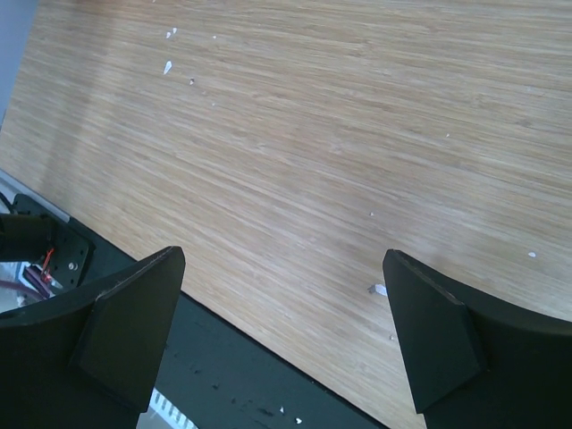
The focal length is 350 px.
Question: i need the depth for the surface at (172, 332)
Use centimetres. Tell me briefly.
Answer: Relative to the camera, the surface at (172, 332) sits at a depth of 36.8 centimetres.

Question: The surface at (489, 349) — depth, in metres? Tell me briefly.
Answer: The distance from the camera to the surface at (489, 349) is 0.072 metres.

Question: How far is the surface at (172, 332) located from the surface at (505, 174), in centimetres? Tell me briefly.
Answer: The distance from the surface at (172, 332) to the surface at (505, 174) is 33.8 centimetres.

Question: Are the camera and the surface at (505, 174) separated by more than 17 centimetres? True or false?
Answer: True.

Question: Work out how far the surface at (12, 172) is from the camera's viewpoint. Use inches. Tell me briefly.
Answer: From the lens, the surface at (12, 172) is about 21.8 inches away.

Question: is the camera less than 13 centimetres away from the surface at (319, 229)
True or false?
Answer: False.

